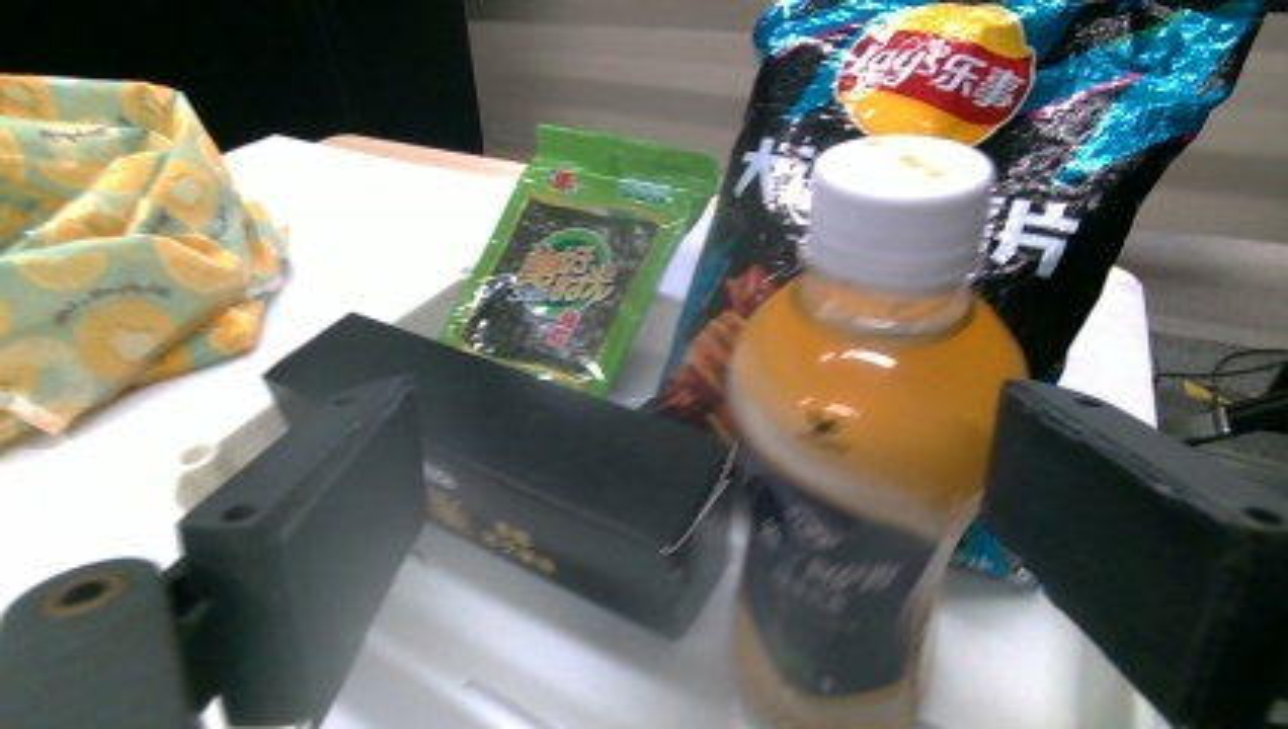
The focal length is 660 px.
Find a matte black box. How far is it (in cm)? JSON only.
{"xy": [575, 481], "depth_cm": 20.9}
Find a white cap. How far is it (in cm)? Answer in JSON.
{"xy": [900, 186], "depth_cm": 11.1}
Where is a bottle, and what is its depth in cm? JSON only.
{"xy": [879, 356], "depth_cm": 12.4}
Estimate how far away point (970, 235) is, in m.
0.114
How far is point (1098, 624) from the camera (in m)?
0.072
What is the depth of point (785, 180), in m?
0.227
